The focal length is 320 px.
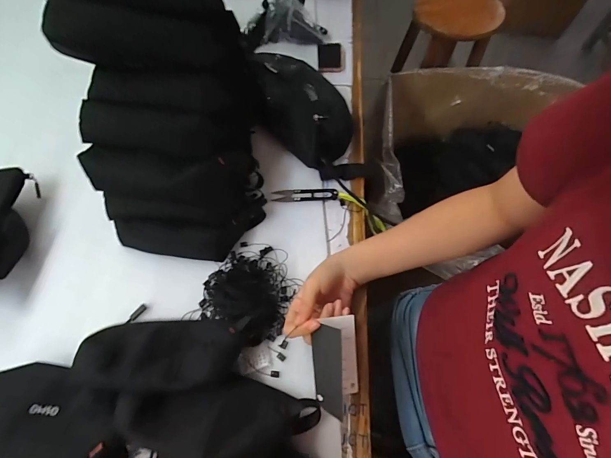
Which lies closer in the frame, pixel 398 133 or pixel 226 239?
pixel 226 239

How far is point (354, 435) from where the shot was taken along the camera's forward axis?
0.364 m

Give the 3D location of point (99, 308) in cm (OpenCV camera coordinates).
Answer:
(-28.9, 11.1, 44.8)

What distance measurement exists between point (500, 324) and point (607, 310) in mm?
76

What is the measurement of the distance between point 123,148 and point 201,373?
28.4 cm

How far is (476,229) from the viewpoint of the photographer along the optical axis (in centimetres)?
38.0

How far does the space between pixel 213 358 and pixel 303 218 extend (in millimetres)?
226

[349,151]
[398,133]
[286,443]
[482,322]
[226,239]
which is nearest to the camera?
[482,322]

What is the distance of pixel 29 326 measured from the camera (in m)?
0.439

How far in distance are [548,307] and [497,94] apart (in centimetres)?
91.9

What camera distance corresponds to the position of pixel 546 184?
0.292m

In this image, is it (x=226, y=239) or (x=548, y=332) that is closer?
(x=548, y=332)

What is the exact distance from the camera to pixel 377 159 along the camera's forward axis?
0.753 meters

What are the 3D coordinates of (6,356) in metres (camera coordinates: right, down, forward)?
(-0.393, 0.167, 0.419)

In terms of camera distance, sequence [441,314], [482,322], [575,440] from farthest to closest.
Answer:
[441,314]
[482,322]
[575,440]

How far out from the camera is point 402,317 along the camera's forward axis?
473 millimetres

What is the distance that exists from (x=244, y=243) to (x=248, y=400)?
0.209m

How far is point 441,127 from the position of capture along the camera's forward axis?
1.032 metres

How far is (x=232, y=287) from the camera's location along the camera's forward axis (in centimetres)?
40.0

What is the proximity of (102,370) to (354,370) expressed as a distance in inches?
10.51

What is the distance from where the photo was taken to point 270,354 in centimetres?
38.9

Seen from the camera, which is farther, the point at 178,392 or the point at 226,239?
the point at 226,239

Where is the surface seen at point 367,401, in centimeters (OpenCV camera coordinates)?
(7.4, 20.6, 38.1)
